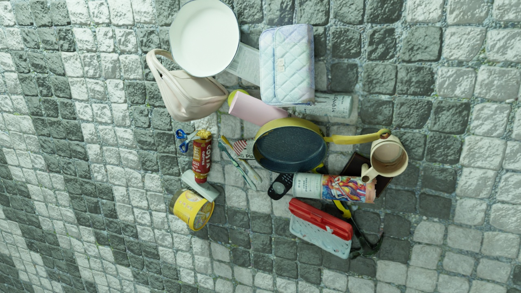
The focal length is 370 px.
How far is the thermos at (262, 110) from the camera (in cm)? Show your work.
Edges: (230, 93), (286, 117)
Actual size across the line of sight ≈ 16.0 cm
Size in pixels = sqrt((286 - 230)^2 + (117 - 93)^2) = 61 px
Depth = focal length * actual size / size in pixels = 370 * 16.0 / 61 = 97.0 cm
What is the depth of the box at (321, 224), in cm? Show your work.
Edges: (288, 208), (352, 238)
Actual size across the line of sight ≈ 20.6 cm
Size in pixels = sqrt((352 - 288)^2 + (238 - 208)^2) = 71 px
Depth = focal length * actual size / size in pixels = 370 * 20.6 / 71 = 107.4 cm
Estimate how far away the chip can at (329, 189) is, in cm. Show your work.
Edges: (292, 184), (375, 190)
Actual size across the line of sight ≈ 22.4 cm
Size in pixels = sqrt((375 - 292)^2 + (190 - 184)^2) = 83 px
Depth = focal length * actual size / size in pixels = 370 * 22.4 / 83 = 99.9 cm
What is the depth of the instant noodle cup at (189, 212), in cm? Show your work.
Edges: (171, 198), (209, 218)
Actual size across the line of sight ≈ 14.5 cm
Size in pixels = sqrt((209 - 171)^2 + (218 - 198)^2) = 43 px
Depth = focal length * actual size / size in pixels = 370 * 14.5 / 43 = 124.8 cm
